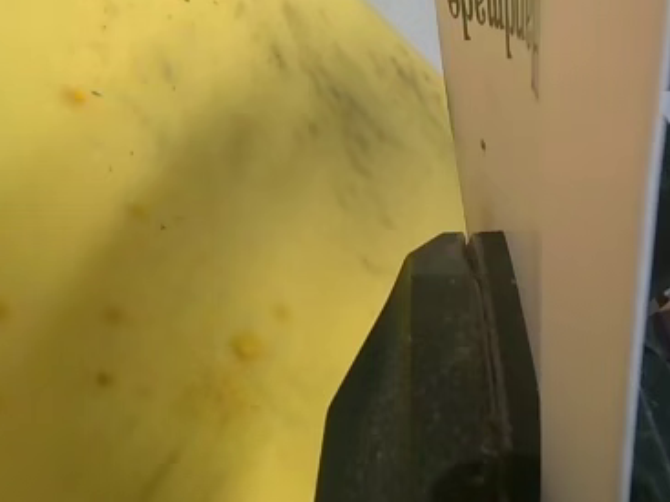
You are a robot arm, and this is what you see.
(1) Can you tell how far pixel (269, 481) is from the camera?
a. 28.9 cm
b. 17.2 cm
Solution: b. 17.2 cm
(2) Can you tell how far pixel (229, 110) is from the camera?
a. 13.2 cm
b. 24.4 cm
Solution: b. 24.4 cm
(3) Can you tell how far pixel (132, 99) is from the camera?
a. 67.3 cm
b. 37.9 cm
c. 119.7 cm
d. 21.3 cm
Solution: d. 21.3 cm
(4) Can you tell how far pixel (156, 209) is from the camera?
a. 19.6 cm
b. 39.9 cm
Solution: a. 19.6 cm
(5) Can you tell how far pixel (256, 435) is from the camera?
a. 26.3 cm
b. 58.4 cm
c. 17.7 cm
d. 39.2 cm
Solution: c. 17.7 cm
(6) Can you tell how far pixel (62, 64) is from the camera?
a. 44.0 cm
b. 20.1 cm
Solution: b. 20.1 cm
